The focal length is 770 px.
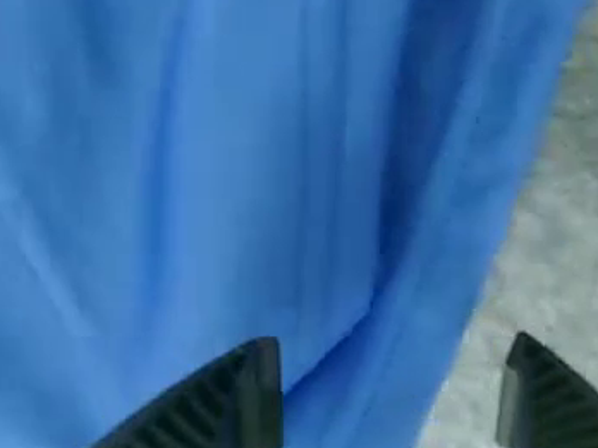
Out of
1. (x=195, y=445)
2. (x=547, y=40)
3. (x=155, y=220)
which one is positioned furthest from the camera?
(x=155, y=220)

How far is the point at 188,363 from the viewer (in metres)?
0.152

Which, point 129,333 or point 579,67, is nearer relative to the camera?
point 579,67

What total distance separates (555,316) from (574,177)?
1.12 inches

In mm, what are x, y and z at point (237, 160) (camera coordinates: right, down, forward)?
(-11, -11, 138)

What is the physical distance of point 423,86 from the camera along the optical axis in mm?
136

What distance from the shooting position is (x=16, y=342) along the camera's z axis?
0.162 metres

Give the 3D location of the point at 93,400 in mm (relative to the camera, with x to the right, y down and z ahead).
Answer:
(-43, 37, 163)

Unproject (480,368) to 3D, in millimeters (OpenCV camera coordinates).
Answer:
(37, 29, 157)

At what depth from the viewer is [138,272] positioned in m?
0.155

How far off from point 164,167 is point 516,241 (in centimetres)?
6.8

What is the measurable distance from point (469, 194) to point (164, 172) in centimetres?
5.7

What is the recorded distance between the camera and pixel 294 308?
14.8 cm

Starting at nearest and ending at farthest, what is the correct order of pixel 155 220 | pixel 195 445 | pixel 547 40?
1. pixel 195 445
2. pixel 547 40
3. pixel 155 220

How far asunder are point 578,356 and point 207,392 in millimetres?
79

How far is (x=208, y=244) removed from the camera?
0.145m

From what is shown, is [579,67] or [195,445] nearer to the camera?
[195,445]

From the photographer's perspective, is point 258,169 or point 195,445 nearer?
point 195,445

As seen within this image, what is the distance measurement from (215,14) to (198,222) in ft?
0.123

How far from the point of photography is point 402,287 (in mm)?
145

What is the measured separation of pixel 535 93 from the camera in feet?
0.438

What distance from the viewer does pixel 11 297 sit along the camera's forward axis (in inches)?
6.28

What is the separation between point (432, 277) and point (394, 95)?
35 mm
